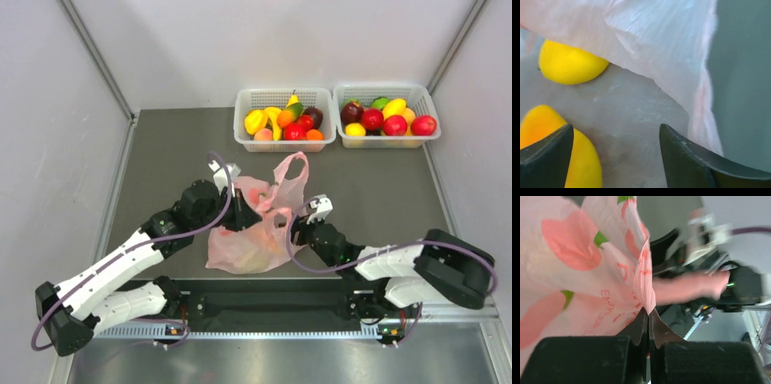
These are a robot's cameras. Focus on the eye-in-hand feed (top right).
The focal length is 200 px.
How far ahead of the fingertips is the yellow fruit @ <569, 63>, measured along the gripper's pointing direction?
About 84 mm.
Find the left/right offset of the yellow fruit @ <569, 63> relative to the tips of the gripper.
50 mm to the left.
